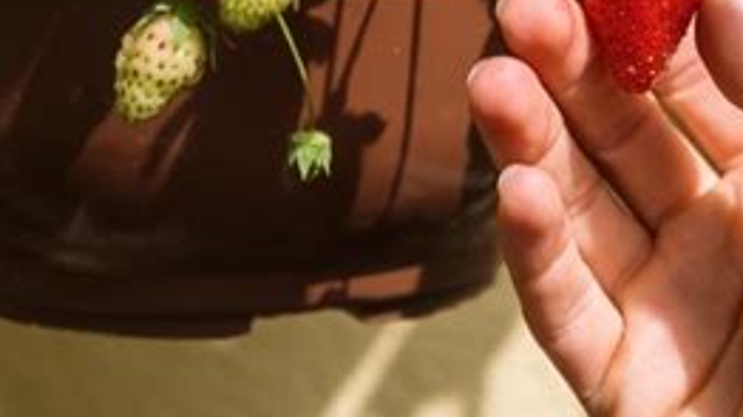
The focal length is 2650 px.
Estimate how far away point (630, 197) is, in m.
0.69
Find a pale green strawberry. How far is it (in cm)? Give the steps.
Position in the image: (160, 60)
Edge pixels: (126, 117), (188, 1)
Apparent span = √((188 - 126)² + (117 - 1)²) = 132 px
Physical span ≈ 2.7 cm
Depth = focal length · physical span / apparent span = 2650 · 2.7 / 132 = 54.2 cm
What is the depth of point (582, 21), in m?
0.60
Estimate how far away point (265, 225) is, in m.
0.61
